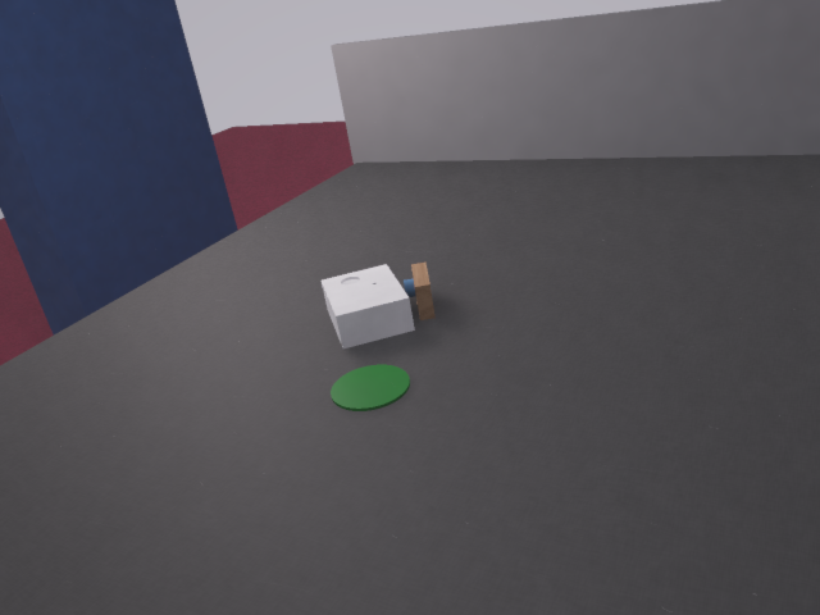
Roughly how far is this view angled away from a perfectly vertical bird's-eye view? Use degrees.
65 degrees.
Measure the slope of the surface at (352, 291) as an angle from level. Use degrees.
2 degrees.
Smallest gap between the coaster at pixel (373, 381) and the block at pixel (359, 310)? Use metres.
0.068 m.
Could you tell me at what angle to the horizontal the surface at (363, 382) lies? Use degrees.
0 degrees.
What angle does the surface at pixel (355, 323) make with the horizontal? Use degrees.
90 degrees.
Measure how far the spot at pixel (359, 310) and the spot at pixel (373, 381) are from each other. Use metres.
0.118 m.
